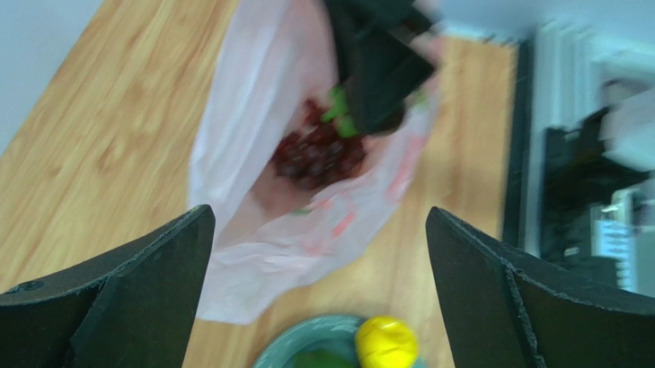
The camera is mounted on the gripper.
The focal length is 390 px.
end effector lateral offset to the small yellow fruit at column 386, row 341: Right by 2.5 inches.
the small yellow fruit at column 386, row 341 forward distance from tips along the approach axis: 1.3 inches.
